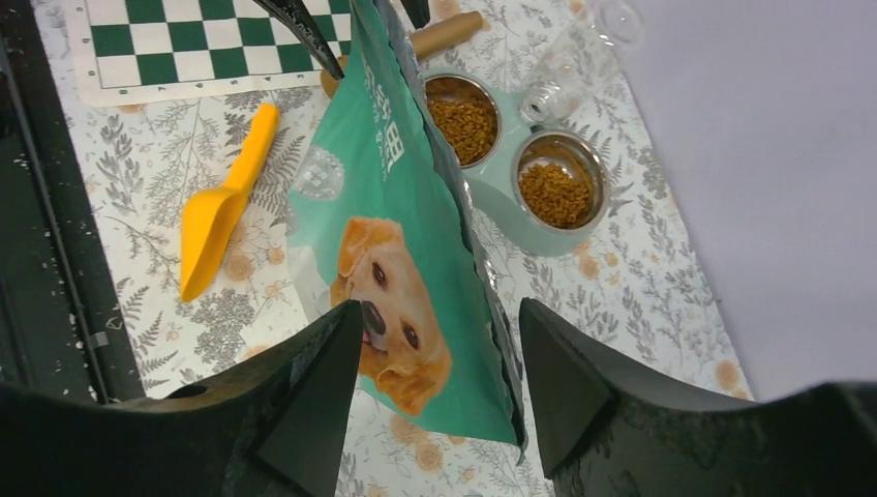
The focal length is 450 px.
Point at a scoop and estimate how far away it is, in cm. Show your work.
Location: (214, 207)
Edges: (201, 191), (243, 210)
Size in pixels = sqrt((243 - 201)^2 + (210 - 191)^2) = 46 px
Real size: about 4.7 cm
Distance = focal length * real size / size in pixels = 450 * 4.7 / 46 = 46.0 cm
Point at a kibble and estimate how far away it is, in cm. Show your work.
Location: (464, 118)
Edges: (453, 100), (486, 153)
Size in pixels = sqrt((486 - 453)^2 + (153 - 100)^2) = 62 px
Real size: about 7.8 cm
Distance = focal length * real size / size in pixels = 450 * 7.8 / 62 = 56.6 cm
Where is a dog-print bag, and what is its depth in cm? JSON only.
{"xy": [385, 249], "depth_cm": 24.9}
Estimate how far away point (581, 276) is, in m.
0.588
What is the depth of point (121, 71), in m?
0.478
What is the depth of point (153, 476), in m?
0.049
